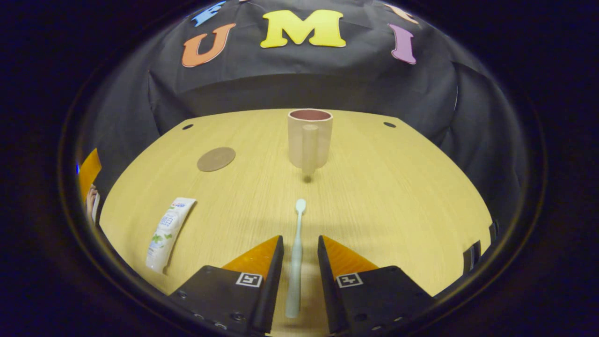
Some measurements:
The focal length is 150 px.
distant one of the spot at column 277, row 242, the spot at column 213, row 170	spot at column 213, row 170
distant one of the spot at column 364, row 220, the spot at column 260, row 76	spot at column 260, row 76
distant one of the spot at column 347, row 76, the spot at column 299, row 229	spot at column 347, row 76
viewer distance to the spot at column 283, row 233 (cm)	16.9
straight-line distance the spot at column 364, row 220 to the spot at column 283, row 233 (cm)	11.0
